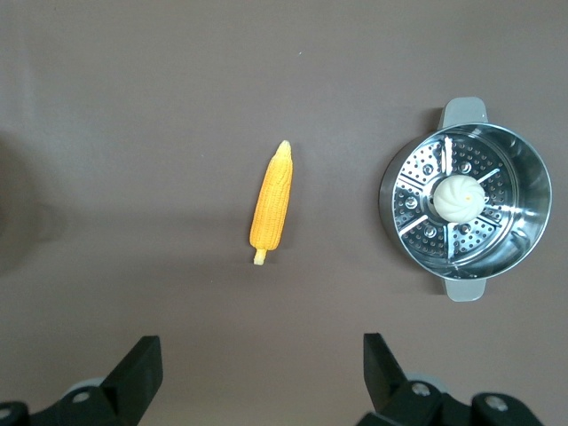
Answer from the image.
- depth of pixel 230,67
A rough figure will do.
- roughly 0.55 metres
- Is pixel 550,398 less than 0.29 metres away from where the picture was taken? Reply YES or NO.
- NO
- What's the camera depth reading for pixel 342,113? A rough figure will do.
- roughly 0.56 metres
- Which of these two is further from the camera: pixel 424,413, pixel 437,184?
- pixel 437,184
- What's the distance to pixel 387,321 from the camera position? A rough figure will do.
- roughly 0.61 metres
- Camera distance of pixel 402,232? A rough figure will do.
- roughly 0.58 metres
